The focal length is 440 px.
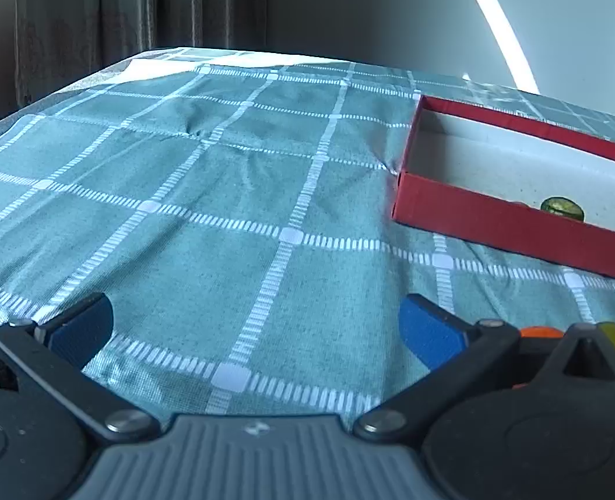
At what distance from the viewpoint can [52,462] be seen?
48 millimetres

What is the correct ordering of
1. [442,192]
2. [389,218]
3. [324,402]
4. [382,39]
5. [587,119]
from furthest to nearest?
[382,39], [587,119], [389,218], [442,192], [324,402]

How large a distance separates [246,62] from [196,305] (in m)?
0.488

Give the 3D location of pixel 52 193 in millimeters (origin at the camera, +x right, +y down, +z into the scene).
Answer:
(-170, -34, 254)

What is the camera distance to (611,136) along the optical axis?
1.595 feet

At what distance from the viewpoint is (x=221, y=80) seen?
19.12 inches

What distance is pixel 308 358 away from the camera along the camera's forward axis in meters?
0.177

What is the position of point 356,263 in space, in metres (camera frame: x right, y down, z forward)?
(0.026, 0.007, 0.231)

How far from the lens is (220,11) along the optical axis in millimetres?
1057

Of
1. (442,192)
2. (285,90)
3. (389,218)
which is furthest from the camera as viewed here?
(285,90)

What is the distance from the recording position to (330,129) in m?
0.375

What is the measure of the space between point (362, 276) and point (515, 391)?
0.501ft

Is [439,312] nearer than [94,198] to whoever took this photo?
Yes

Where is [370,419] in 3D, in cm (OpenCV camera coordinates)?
(1.1, 2.8, 6.7)

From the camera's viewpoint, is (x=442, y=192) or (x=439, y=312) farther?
(x=442, y=192)

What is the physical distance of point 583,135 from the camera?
357mm

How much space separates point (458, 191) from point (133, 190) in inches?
8.01

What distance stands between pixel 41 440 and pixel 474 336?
0.307 ft

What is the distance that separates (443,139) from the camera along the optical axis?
1.264 ft

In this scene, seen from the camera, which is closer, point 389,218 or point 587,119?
point 389,218

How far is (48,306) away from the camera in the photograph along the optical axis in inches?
6.88

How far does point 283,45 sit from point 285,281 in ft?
3.967

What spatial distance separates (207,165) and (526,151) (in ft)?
0.974
